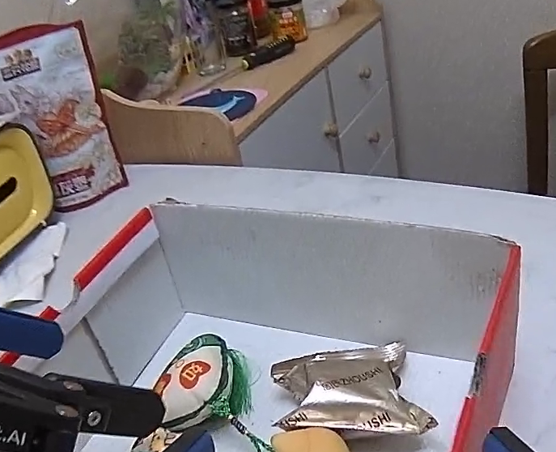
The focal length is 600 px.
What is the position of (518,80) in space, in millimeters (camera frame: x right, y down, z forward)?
(470, -300, 1121)

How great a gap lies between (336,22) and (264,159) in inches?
18.34

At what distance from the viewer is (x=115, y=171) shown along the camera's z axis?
735mm

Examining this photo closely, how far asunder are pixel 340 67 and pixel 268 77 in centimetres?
15.7

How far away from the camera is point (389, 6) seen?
116.2 cm

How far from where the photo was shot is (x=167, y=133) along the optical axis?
30.23 inches

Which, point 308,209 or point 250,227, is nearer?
point 250,227

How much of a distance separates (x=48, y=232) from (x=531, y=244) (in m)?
0.526

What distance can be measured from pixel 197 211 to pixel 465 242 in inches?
7.73

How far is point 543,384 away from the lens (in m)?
0.371

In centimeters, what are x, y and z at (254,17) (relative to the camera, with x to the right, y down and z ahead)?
(-4.9, -38.0, 106.2)

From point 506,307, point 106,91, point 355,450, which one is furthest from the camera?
point 106,91

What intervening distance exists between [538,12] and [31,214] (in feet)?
3.069

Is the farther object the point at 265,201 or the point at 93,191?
the point at 93,191

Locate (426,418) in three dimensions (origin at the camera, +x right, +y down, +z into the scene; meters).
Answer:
(0.086, 0.112, 0.335)

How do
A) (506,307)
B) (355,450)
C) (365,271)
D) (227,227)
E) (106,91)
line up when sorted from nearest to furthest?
(506,307) < (355,450) < (365,271) < (227,227) < (106,91)

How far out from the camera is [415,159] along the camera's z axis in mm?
1332

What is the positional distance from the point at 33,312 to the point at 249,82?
19.33 inches

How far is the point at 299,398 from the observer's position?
15.32 inches

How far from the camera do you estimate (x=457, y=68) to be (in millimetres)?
1169

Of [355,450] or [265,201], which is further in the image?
[265,201]

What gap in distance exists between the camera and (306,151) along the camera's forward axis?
921mm

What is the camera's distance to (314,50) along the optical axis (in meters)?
0.999
